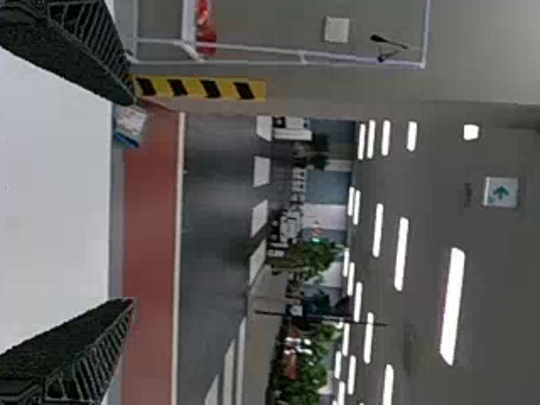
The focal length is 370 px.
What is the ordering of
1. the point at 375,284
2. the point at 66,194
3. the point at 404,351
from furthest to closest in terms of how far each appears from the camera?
the point at 375,284 > the point at 404,351 > the point at 66,194

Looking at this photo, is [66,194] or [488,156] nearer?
[66,194]

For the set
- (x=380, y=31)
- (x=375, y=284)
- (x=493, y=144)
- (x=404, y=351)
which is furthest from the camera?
(x=375, y=284)

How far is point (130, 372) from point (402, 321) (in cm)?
473.2

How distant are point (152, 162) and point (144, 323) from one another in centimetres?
113.5

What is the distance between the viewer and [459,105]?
6.317 ft

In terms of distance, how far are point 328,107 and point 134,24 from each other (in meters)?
1.176

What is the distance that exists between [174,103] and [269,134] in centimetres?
591.2

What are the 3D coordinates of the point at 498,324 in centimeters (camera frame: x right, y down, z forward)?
(188.3, 100.8, 292.7)

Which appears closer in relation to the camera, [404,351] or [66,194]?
[66,194]

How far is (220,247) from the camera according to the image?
15.135 feet

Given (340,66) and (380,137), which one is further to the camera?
(380,137)

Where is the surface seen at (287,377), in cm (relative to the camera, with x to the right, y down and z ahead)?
(52.0, 503.6, 1050.5)

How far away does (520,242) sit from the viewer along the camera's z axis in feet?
8.852

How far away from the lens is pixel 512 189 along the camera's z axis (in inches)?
105.70

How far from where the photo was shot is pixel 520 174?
275.5cm

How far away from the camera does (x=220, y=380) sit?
193.06 inches

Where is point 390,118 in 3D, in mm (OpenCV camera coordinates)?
(848, -587, 2530)

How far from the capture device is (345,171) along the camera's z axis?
14510 millimetres

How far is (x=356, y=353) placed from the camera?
1010.4 cm

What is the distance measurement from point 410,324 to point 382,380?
7.208ft

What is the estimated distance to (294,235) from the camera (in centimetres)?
968.9

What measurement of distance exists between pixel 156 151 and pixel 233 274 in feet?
10.414
